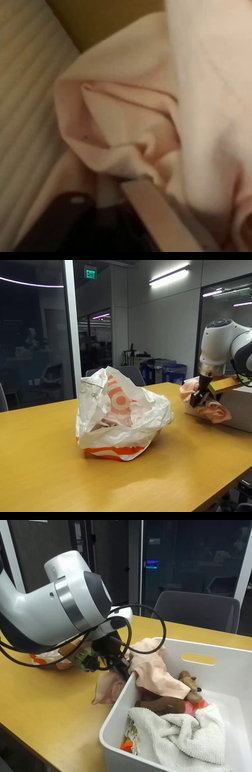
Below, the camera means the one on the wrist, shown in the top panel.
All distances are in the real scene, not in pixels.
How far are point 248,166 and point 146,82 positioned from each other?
0.050 m

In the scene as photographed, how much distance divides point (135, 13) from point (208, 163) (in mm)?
112

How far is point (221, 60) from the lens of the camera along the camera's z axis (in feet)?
0.374

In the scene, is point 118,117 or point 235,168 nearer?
point 235,168

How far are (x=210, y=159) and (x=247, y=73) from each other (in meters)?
0.026

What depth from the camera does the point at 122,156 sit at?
0.438 ft

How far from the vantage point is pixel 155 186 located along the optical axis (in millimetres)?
123

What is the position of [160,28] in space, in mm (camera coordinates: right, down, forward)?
(13, -36, 149)

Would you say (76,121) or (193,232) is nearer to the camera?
(193,232)

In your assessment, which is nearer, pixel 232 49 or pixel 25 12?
pixel 232 49

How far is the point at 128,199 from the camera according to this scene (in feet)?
0.381

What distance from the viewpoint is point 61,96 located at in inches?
5.80

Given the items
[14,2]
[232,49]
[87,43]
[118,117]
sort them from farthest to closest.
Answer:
1. [87,43]
2. [14,2]
3. [118,117]
4. [232,49]

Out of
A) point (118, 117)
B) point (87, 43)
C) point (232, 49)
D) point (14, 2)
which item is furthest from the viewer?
point (87, 43)

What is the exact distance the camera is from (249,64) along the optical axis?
113mm

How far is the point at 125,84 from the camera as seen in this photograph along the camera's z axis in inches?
5.73

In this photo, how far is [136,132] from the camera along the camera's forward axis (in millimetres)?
140

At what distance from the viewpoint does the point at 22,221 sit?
124 mm

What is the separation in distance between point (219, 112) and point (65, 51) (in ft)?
0.328

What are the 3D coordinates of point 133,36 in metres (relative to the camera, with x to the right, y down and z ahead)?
(0.003, -0.033, 0.149)

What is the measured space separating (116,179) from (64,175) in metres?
0.018

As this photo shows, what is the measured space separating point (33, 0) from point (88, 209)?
107mm

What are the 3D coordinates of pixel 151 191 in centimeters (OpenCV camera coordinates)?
(0.7, 2.0, 11.9)
